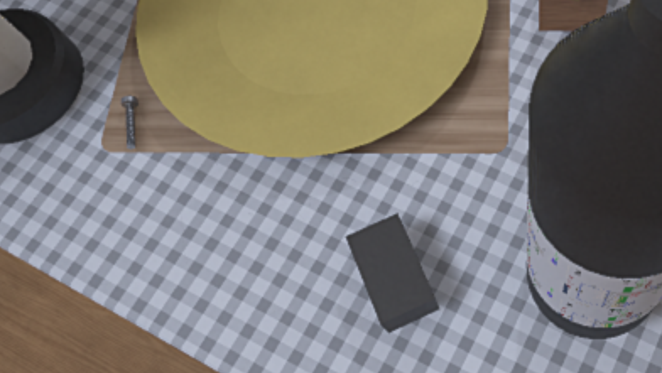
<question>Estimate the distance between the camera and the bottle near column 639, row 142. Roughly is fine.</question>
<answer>0.22 meters</answer>
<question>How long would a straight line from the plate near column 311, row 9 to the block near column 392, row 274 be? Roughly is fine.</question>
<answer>0.23 meters</answer>
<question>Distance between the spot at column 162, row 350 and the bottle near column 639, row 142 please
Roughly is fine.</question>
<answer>1.23 meters</answer>
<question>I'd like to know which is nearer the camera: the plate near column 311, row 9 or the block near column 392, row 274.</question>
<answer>The block</answer>
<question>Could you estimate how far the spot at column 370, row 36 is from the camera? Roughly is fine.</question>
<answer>0.57 meters</answer>
